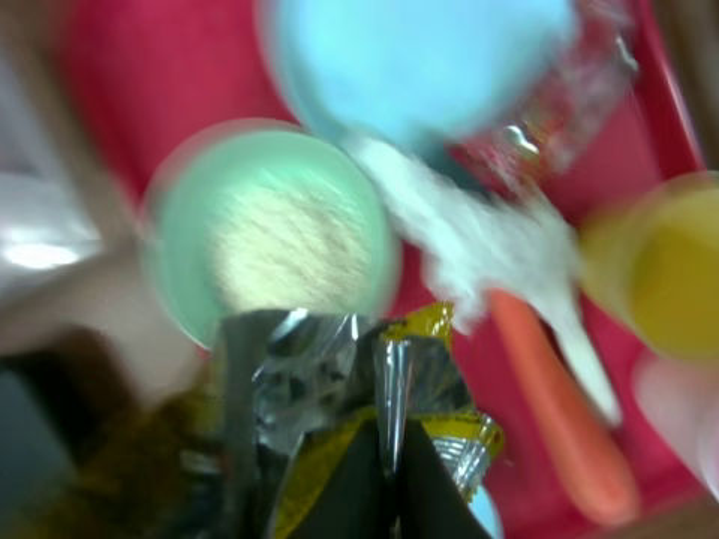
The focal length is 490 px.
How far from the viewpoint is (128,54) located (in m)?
0.28

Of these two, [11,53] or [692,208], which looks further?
[11,53]

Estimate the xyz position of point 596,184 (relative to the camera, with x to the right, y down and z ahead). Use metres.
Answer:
(0.137, -0.049, 0.271)

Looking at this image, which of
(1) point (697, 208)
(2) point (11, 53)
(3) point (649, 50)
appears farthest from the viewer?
(2) point (11, 53)

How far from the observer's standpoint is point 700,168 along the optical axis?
254 mm

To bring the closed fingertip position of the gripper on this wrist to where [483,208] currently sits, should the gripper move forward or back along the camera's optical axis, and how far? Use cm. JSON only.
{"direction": "forward", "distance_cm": 13.3}

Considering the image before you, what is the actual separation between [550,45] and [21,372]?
33.6 cm

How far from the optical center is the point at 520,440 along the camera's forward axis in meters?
0.29

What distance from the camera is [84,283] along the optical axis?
30.2 centimetres

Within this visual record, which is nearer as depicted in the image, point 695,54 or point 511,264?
point 511,264

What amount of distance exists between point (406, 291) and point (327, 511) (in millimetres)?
229

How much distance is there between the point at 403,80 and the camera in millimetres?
269

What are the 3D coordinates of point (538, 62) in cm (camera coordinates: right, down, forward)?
(10.0, -11.6, 26.4)

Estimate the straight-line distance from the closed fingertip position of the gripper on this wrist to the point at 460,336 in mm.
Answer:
199

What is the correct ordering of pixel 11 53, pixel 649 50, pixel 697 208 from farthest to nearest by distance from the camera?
pixel 11 53
pixel 649 50
pixel 697 208

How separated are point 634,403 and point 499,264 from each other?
0.470ft

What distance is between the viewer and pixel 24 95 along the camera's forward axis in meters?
0.29

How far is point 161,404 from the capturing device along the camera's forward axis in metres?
0.29

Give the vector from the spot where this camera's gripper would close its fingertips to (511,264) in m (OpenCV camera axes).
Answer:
(0.068, -0.037, 0.138)

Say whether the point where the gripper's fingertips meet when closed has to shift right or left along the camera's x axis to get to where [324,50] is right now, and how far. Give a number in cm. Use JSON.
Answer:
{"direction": "left", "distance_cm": 2.5}

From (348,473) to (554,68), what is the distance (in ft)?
0.76

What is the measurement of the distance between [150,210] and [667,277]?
0.27 m

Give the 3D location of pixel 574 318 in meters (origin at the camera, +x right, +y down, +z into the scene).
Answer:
(0.119, 0.027, 0.260)

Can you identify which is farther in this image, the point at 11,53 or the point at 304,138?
the point at 11,53

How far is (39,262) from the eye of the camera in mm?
300

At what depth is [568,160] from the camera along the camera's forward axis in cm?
27.1

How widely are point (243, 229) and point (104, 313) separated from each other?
10.6cm
